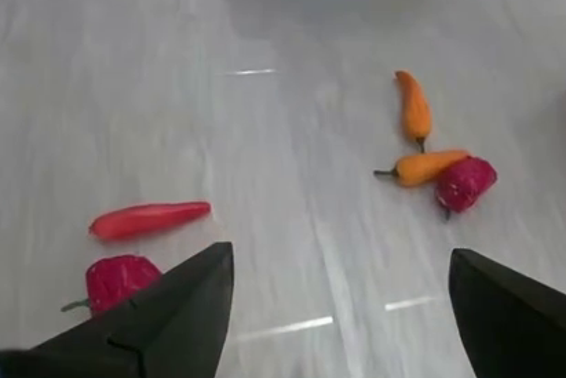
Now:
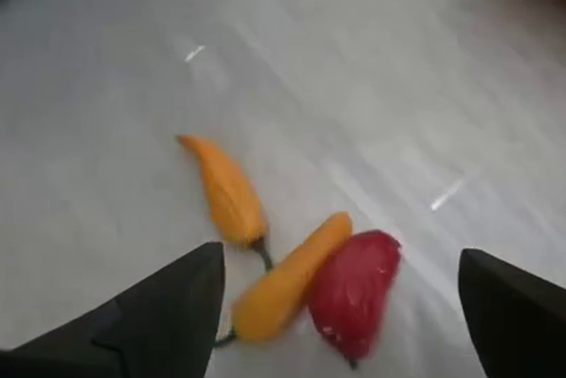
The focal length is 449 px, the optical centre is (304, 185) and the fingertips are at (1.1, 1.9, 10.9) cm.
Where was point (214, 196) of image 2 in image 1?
[411, 105]
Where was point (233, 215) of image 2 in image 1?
[419, 119]
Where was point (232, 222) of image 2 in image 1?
[417, 121]
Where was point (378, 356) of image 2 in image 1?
[462, 222]
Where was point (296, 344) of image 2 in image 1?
[422, 197]
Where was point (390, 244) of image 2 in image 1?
[490, 171]
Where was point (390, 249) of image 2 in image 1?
[490, 173]
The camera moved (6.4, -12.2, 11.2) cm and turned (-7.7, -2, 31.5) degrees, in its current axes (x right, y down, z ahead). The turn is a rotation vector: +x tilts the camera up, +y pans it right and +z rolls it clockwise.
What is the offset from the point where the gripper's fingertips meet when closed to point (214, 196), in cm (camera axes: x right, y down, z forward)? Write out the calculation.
In image 1: (411, 105)
Lens distortion: small
Without the rotation = (411, 105) rotated by (7.7, 2, -31.5) degrees = (354, -8)
Disparity in y = -8 - 196 = -204 px
Pixels from centre = -8 - 185 = -193 px
Depth = (focal length * move down - pixels from centre * move ahead) / disparity = (449 * (-12.2) - (-193) * 11.2) / (-204) = (-5477.8 - (-2161.6)) / (-204) = -3316.2 / (-204) = 16.3 cm
Right of the camera = (x - centre x) * depth / focal length = (214 - 304) * 16.3 / 449 = -3.3 cm
Down from the camera = (y - centre y) * depth / focal length = (196 - 185) * 16.3 / 449 = 0.4 cm
Offset = (right, down, depth) - fingertips = (-3.3, 0.4, 16.3) - (1.1, 1.9, 10.9) = (-4.4, -1.5, 5.4) cm
Is that point where the fingertips would close? no
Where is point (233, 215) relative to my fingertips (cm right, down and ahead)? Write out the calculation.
In image 1: (419, 119)
Lens distortion: small
Without the rotation = (419, 119) rotated by (7.7, 2, -31.5) degrees = (369, 0)
Disparity in y = 0 - 215 = -215 px
Pixels from centre = 0 - 185 = -185 px
Depth = (focal length * move down - pixels from centre * move ahead) / disparity = (449 * (-12.2) - (-185) * 11.2) / (-215) = (-5477.8 - (-2072)) / (-215) = -3405.8 / (-215) = 15.8 cm
Right of the camera = (x - centre x) * depth / focal length = (233 - 304) * 15.8 / 449 = -2.5 cm
Down from the camera = (y - centre y) * depth / focal length = (215 - 185) * 15.8 / 449 = 1.1 cm
Offset = (right, down, depth) - fingertips = (-2.5, 1.1, 15.8) - (1.1, 1.9, 10.9) = (-3.6, -0.8, 4.9) cm
Is that point where the fingertips would close? no
